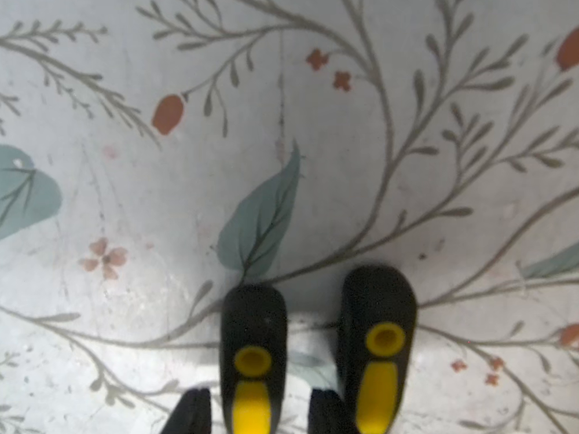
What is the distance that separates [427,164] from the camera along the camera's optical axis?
3.51 inches

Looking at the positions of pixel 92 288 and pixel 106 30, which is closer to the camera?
pixel 106 30

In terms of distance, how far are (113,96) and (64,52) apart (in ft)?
0.041

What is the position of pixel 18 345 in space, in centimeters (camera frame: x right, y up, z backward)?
(-7.3, -3.2, -10.2)

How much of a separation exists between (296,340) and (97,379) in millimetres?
56

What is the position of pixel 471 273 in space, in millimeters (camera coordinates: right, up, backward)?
(44, -13, -101)

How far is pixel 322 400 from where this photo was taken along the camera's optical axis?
0.090m

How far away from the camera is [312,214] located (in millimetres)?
92

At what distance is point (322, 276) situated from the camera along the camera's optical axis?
0.099 metres

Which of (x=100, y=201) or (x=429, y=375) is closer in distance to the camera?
(x=100, y=201)

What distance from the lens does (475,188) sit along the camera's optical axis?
0.092 m

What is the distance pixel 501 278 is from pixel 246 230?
0.064 metres

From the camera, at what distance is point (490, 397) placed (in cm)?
11.6

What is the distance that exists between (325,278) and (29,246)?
0.073 m

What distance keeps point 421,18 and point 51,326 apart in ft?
0.367

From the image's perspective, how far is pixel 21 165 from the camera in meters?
0.084

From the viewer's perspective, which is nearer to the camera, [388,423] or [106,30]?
[106,30]

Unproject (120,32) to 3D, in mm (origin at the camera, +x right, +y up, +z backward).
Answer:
(-35, 35, -75)

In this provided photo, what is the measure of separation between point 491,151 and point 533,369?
6.1 cm

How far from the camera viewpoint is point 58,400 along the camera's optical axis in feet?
0.358

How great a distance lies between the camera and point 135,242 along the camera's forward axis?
0.303 feet
